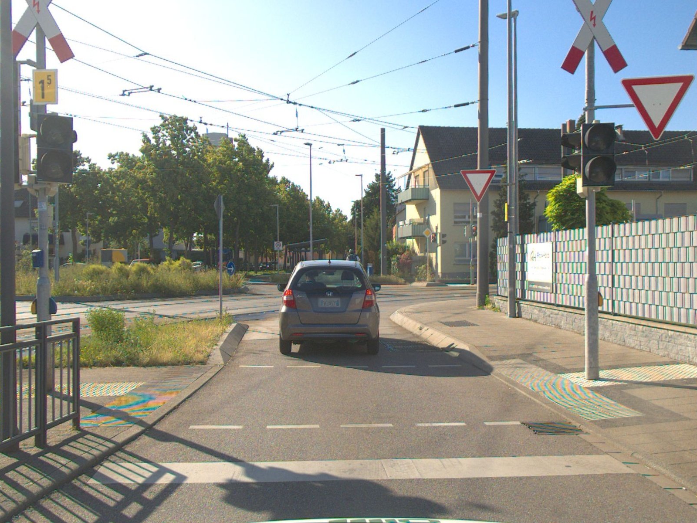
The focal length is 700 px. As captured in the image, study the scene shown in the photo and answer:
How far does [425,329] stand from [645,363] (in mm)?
6145

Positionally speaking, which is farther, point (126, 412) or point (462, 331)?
point (462, 331)

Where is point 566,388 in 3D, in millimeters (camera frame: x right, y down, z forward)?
(2580, 1437, 8351)

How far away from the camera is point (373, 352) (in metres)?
11.4

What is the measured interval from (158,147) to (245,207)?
32.8 feet

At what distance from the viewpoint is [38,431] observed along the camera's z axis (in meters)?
5.75

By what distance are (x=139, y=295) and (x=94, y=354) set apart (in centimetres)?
1661

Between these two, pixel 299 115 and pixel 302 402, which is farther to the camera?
pixel 299 115

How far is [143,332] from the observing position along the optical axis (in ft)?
42.0

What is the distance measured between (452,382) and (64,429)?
478 centimetres

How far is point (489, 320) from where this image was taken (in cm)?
1584

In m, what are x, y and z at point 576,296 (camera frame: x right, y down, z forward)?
(4.33, 0.63, 13.41)

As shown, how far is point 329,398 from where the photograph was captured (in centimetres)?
800

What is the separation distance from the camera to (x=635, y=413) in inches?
275

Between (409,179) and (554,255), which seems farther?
(409,179)

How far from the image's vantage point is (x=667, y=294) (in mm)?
10171

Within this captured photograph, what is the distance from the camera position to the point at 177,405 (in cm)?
754

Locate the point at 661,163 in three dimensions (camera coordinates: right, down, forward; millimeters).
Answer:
(24237, -7216, 54485)

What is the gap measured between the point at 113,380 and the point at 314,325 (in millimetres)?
3180

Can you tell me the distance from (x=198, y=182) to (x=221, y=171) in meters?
4.69

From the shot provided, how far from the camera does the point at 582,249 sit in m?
13.1

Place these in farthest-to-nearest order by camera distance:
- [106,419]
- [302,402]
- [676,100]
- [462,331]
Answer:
1. [462,331]
2. [676,100]
3. [302,402]
4. [106,419]

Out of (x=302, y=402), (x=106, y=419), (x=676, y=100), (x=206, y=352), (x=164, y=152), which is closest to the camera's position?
(x=106, y=419)
